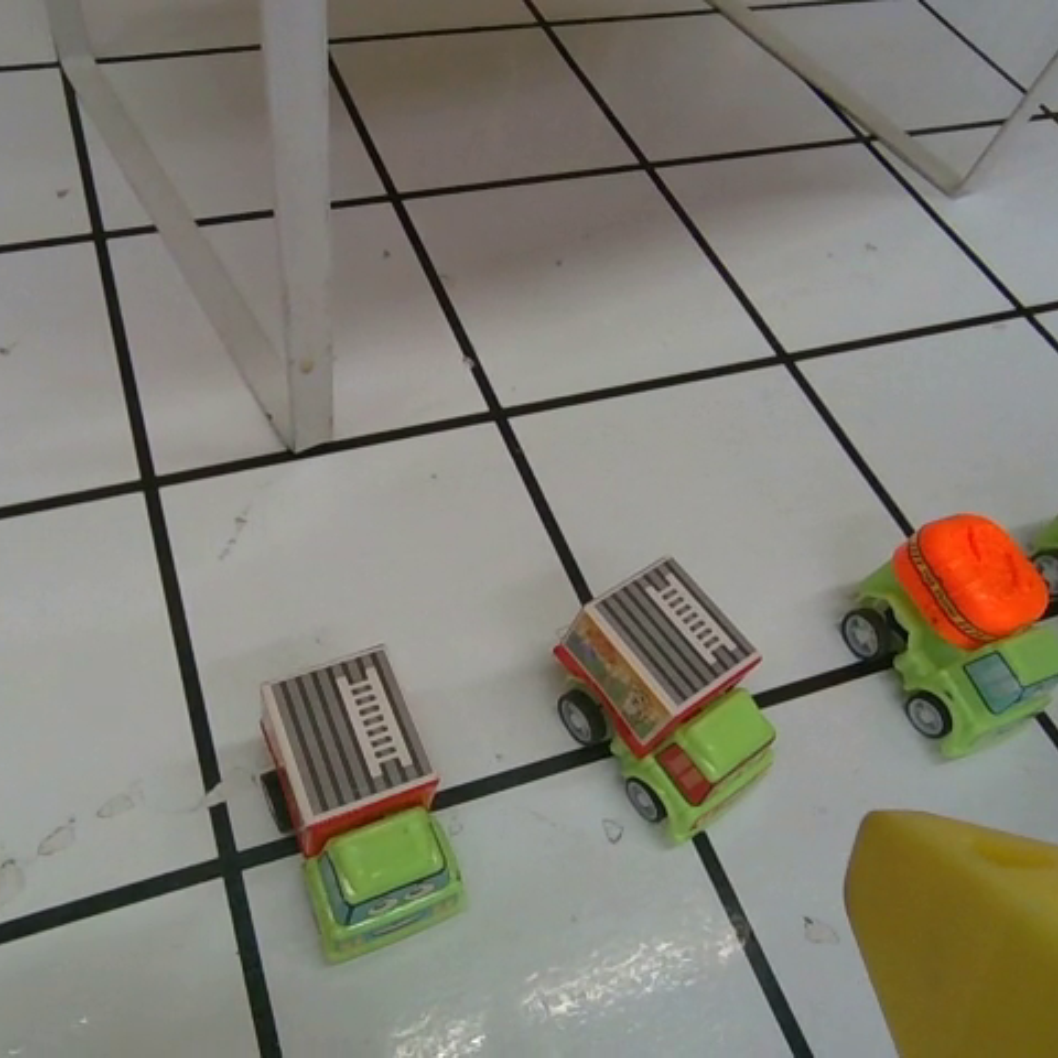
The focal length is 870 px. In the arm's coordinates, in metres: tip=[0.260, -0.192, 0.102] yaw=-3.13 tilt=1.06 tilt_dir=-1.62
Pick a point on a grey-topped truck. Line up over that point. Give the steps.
Grey-topped truck: pixel (360, 801)
Where the gripper would land: (359, 971)
Gap right in the picture ≈ -0.003 m
Gap up in the picture ≈ 0.023 m
Picture right, in the arm's axes = (cos(yaw), sin(yaw)) = (cos(-3.13), sin(-3.13)) = (-1.000, -0.012)
Picture up, in the arm's axes = (-sin(yaw), cos(yaw)) = (0.012, -1.000)
Move = gap right · picture right + gap up · picture up = -0.003 · (-1.000, -0.012) + 0.023 · (0.012, -1.000) = (0.003, -0.023) m
Target = tip + move = (0.260, -0.192) + (0.003, -0.023) = (0.263, -0.215) m
Length of the move = √(0.003² + (-0.023)²) = 0.023 m
Lined up before the move (within 0.02 m)? 0.023 ≥ 0.02, so no
